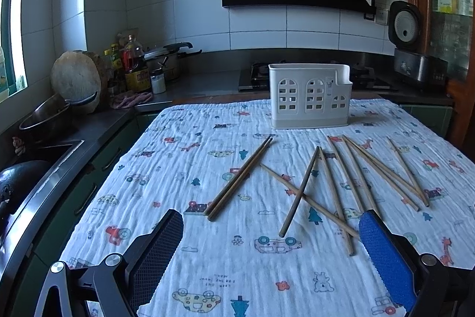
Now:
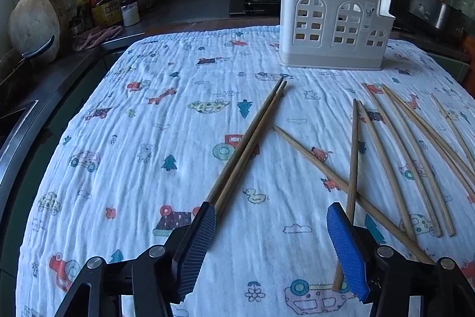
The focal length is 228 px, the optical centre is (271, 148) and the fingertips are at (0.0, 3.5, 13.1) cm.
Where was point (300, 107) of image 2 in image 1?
[278, 153]
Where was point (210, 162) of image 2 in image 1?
[220, 181]
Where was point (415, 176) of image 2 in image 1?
[352, 188]
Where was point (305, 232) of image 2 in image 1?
[271, 214]
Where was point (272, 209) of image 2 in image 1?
[253, 203]
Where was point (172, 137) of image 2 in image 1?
[198, 169]
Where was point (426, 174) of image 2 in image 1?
[363, 186]
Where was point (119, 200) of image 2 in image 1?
[163, 198]
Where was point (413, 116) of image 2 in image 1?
[363, 153]
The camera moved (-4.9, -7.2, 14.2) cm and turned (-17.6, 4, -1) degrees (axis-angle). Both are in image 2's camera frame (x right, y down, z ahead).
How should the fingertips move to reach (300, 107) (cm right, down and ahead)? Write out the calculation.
Match in image 1: (278, 153)
Lens distortion: small
Corrected for the turn = (278, 153) rotated by (17.6, -4, 1) degrees = (262, 81)
Parallax in x = 262 - 300 = -38 px
Pixels from centre = 262 - 271 = -9 px
Depth = (focal length × move right - pixels from centre × move ahead) / parallax = (228 × (-4.9) - (-9) × 14.2) / (-38) = (-1117.2 - (-127.8)) / (-38) = -989.4 / (-38) = 26.0 cm
Right of the camera = (x - centre x) × depth / focal length = (300 - 271) × 26.0 / 228 = 3.3 cm
Down from the camera = (y - centre y) × depth / focal length = (107 - 148) × 26.0 / 228 = -4.7 cm
From the fingertips = (right, down, depth) - fingertips = (3.3, -4.7, 26.0) - (0.0, 3.5, 13.1) = (3.3, -8.2, 12.9) cm
Between the fingers? no
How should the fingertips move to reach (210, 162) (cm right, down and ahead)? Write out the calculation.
Match in image 1: (220, 181)
Lens distortion: small
Corrected for the turn = (220, 181) rotated by (17.6, -4, 1) degrees = (203, 109)
Parallax in y = 109 - 162 = -53 px
Pixels from centre = 109 - 148 = -39 px
Depth = (focal length × move down - pixels from centre × move ahead) / parallax = (228 × (-7.2) - (-39) × 14.2) / (-53) = (-1641.6 - (-553.8)) / (-53) = -1087.8 / (-53) = 20.5 cm
Right of the camera ≈ -5.7 cm
Down from the camera ≈ 1.3 cm
From the fingertips = (right, down, depth) - fingertips = (-5.7, 1.3, 20.5) - (0.0, 3.5, 13.1) = (-5.7, -2.2, 7.4) cm
Between the fingers? no
